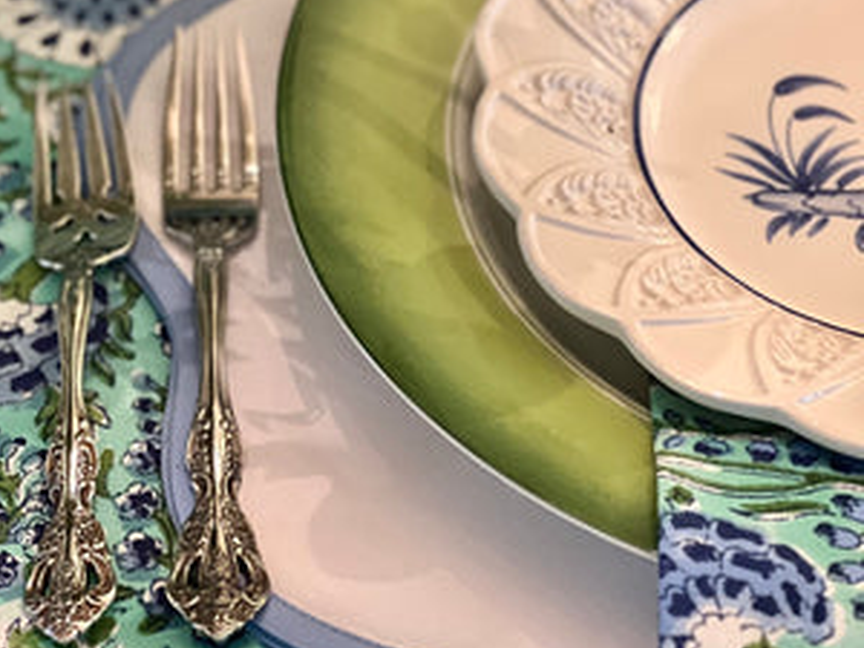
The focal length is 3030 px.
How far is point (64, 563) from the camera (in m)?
0.850
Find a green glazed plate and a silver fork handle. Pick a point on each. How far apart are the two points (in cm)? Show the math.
Green glazed plate: pixel (401, 142), depth ≈ 94.0 cm
Silver fork handle: pixel (214, 473), depth ≈ 86.1 cm
Difference in the image plane ≈ 10.8 cm
Depth difference = 94.0 - 86.1 = 7.9 cm
Straight-line distance = √(difference in the image plane² + depth difference²) = √(10.8² + 7.9²) = 13.4 cm
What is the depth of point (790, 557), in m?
0.827
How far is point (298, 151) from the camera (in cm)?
92.8
